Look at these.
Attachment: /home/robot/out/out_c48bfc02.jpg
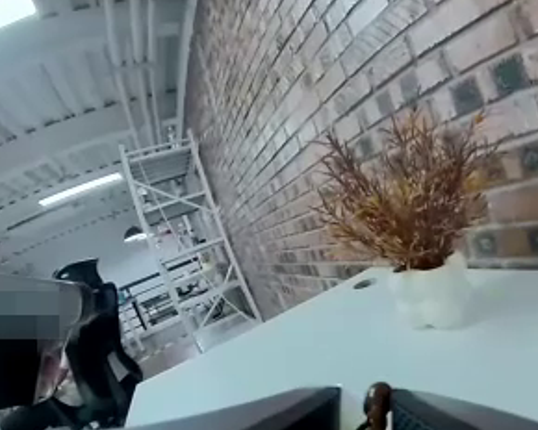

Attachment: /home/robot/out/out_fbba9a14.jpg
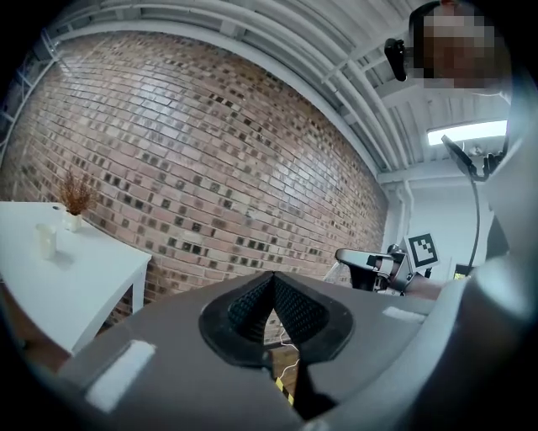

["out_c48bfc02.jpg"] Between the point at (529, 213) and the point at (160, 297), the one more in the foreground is the point at (529, 213).
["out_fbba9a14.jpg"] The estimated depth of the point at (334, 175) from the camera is 1.13 metres.
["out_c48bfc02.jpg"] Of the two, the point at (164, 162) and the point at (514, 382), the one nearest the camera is the point at (514, 382).
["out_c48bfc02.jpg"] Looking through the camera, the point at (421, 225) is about 0.25 metres away.
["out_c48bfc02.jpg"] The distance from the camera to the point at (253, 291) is 2.43 metres.
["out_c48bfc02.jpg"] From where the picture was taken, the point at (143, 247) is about 5.14 metres away.
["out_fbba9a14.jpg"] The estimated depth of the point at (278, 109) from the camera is 0.83 metres.
